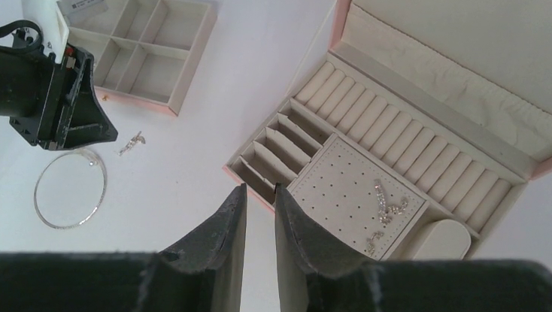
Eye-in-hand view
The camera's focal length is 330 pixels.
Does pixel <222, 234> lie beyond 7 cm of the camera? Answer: Yes.
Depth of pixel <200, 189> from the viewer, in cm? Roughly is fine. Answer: 41 cm.
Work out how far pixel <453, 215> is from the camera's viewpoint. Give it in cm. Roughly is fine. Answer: 29 cm.
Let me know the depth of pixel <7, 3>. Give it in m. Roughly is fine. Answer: 0.55 m.
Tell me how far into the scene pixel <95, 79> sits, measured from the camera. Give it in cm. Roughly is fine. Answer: 46 cm.
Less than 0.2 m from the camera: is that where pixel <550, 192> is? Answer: No.
